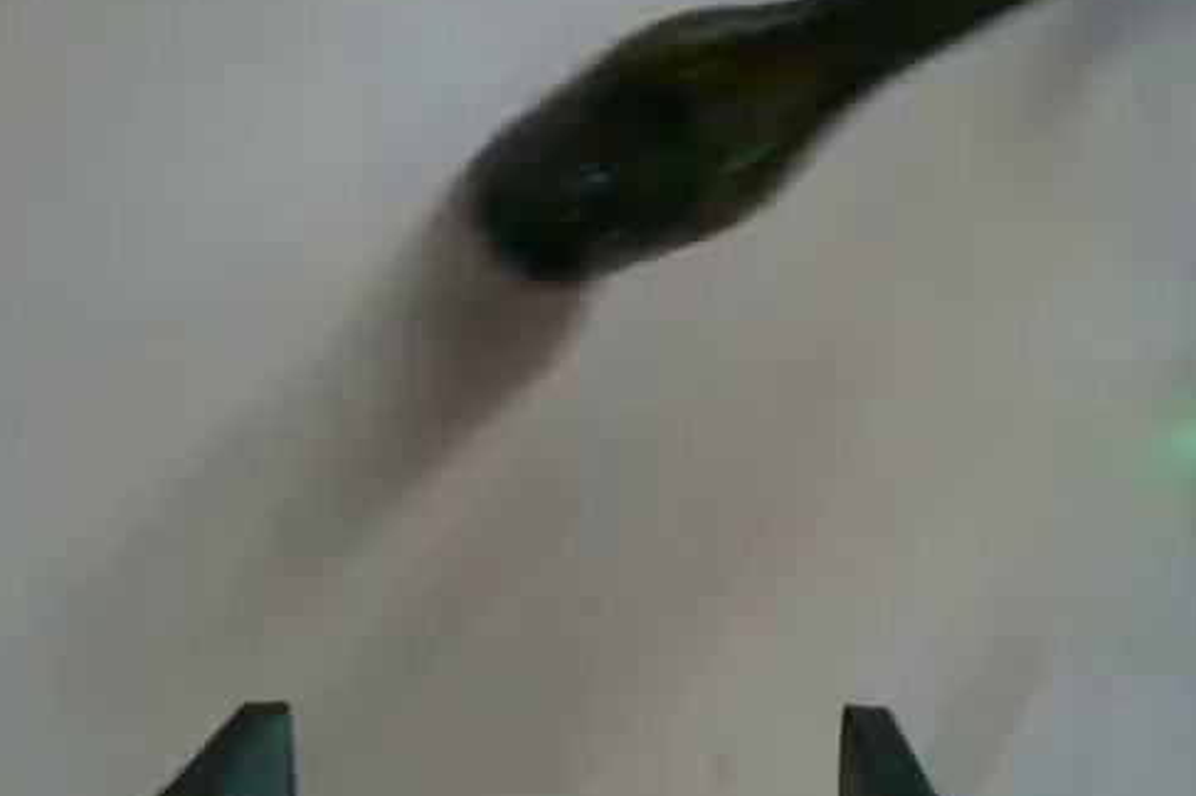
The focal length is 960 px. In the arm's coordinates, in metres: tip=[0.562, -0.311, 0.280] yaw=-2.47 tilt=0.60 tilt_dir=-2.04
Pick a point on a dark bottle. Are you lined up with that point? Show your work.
Dark bottle: pixel (676, 134)
Spot straight below the gripper: (254, 599)
Offset right in the picture ~ 0.111 m
Offset up in the picture ~ 0.170 m
Picture right, in the arm's axes = (cos(yaw), sin(yaw)) = (cos(-2.47), sin(-2.47)) = (-0.783, -0.622)
Picture up, in the arm's axes = (-sin(yaw), cos(yaw)) = (0.622, -0.783)
Move = offset right * picture right + offset up * picture up = 0.111 * (-0.783, -0.622) + 0.170 * (0.622, -0.783) = (0.019, -0.202) m
New position = tip + move = (0.562, -0.311) + (0.019, -0.202) = (0.581, -0.513) m
Distance to move = sqrt(0.019**2 + (-0.202)**2) = 0.203 m
Lined up (within 0.02 m)? 0.203 >= 0.02, so no
